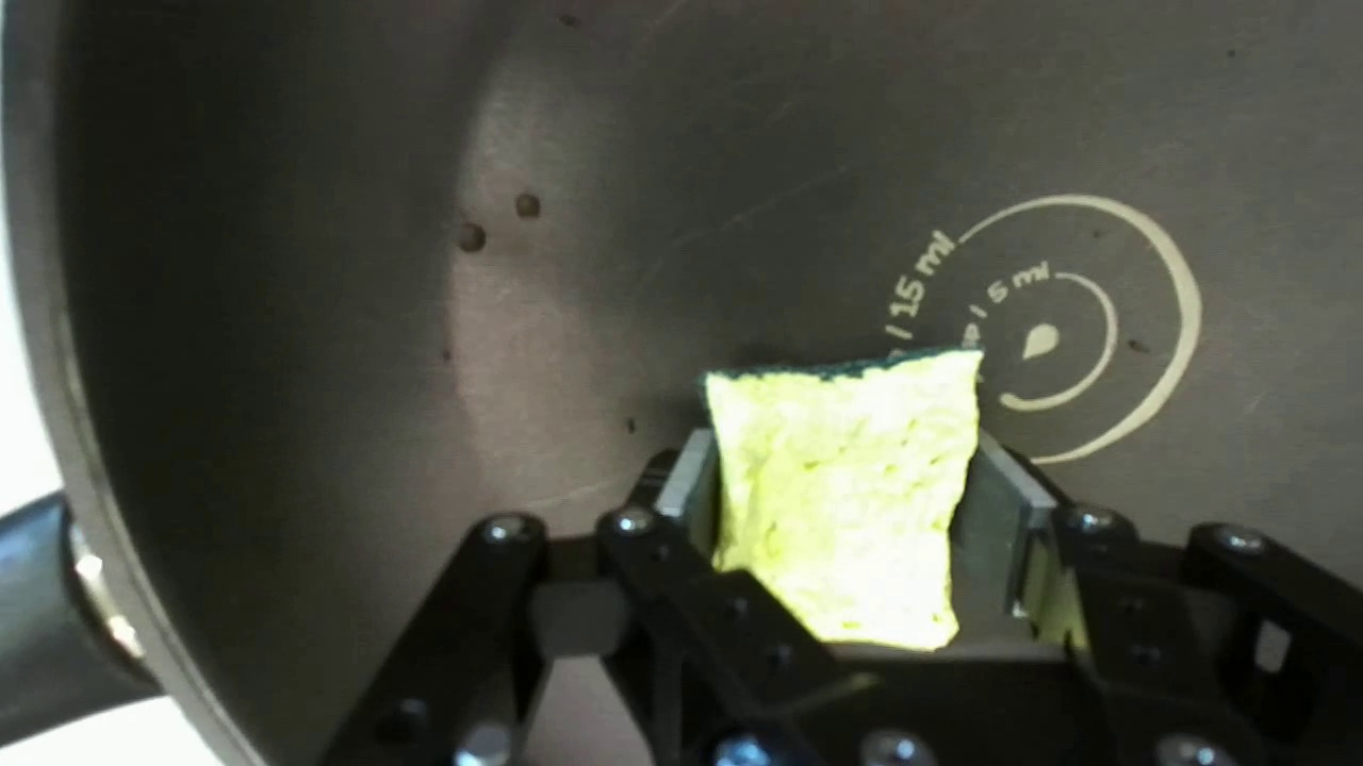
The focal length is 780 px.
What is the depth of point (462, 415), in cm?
16.7
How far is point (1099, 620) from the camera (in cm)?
9.0
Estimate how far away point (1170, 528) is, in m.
0.175
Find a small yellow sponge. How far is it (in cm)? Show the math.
Pixel: (852, 510)
Opposite edges: (721, 512), (960, 498)
Size in pixels = sqrt((960 - 721)**2 + (512 - 498)**2) = 239 px
Actual size ~ 4.6 cm
Distance = focal length * actual size / size in pixels = 780 * 4.6 / 239 = 15.0 cm
